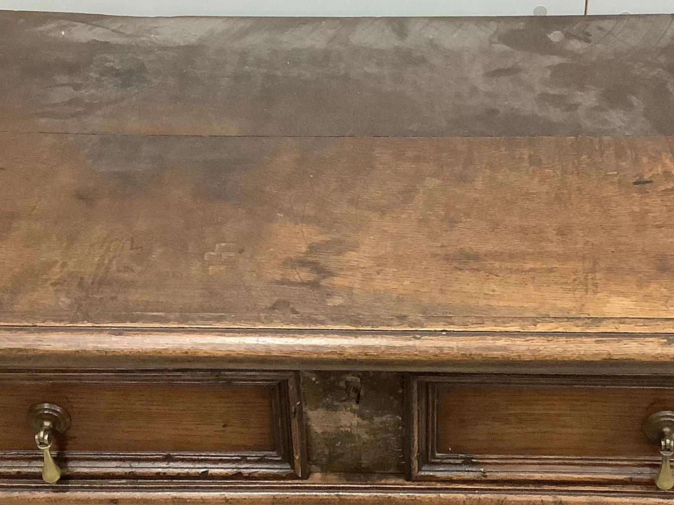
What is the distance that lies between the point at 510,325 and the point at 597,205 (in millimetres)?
223

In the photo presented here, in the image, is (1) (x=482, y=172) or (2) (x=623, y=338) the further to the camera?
(1) (x=482, y=172)

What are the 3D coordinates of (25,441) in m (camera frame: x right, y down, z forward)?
(-0.34, 0.21, 1.34)

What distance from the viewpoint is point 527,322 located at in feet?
3.86

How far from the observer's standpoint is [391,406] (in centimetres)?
126

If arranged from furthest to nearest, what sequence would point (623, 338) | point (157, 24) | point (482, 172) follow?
point (157, 24) > point (482, 172) > point (623, 338)

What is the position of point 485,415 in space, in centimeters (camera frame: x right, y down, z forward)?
(16, 18, 128)

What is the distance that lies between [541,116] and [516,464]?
43 cm

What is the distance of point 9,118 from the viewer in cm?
149

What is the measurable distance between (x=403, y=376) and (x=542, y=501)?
223 mm

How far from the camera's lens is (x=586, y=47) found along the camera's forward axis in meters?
1.57

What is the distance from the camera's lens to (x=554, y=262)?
1.25 meters

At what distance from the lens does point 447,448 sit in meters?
1.31

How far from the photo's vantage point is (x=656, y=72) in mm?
1512

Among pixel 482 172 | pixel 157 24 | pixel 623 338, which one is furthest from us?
pixel 157 24

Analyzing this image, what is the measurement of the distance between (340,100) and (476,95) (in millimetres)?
171

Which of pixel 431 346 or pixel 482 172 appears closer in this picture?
pixel 431 346

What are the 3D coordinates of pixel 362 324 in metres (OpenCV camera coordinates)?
(0.03, 0.07, 1.18)

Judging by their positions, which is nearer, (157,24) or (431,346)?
(431,346)

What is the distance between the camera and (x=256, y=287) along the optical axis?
1237 millimetres

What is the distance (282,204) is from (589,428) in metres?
0.42

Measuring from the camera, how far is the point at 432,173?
137 cm

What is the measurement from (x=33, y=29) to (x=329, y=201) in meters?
0.57
